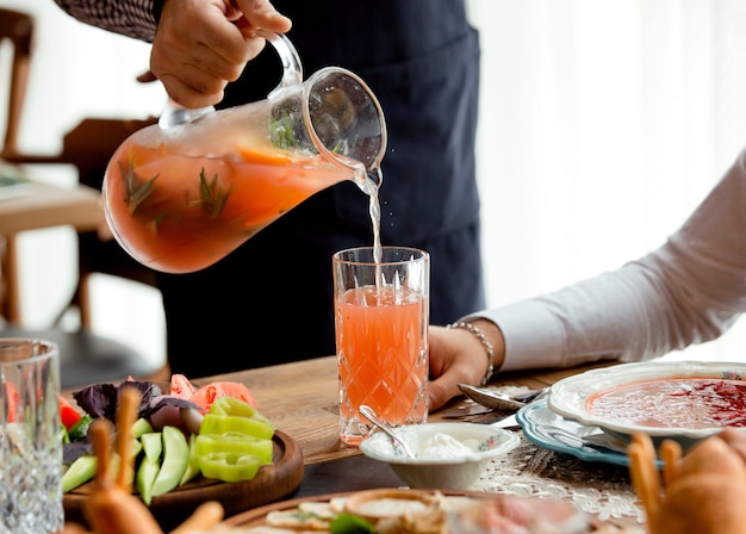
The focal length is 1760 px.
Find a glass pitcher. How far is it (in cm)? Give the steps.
Position in the image: (241, 166)
Edge pixels: (110, 225), (377, 101)
Size in pixels = √((377 - 110)² + (225 - 101)²) = 294 px
Real size ≈ 24.4 cm
Distance from the camera = focal length × real size / size in pixels = 1760 × 24.4 / 294 = 146.1 cm
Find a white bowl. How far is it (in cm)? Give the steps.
Position in the image: (441, 466)
Edge pixels: (366, 455), (517, 445)
Size in pixels = √((517 - 366)² + (455 - 445)²) = 151 px
Real size ≈ 11.1 cm
Distance from the camera = focal length × real size / size in pixels = 1760 × 11.1 / 151 = 129.4 cm
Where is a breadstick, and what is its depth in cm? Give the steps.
Position in the image: (126, 433)
Edge pixels: (123, 489), (129, 387)
Size in pixels = √((129 - 123)² + (489 - 387)²) = 102 px
Real size ≈ 5.8 cm
Distance from the camera = focal length × real size / size in pixels = 1760 × 5.8 / 102 = 100.1 cm
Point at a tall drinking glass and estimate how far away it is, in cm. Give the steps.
Position in the image: (380, 337)
Edge pixels: (359, 442), (383, 247)
Size in pixels = √((383 - 359)² + (442 - 247)²) = 196 px
Real size ≈ 16.6 cm
Distance from the camera = focal length × real size / size in pixels = 1760 × 16.6 / 196 = 149.1 cm
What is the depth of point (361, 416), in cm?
147.6
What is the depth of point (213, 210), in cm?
144.9
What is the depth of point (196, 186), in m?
1.45
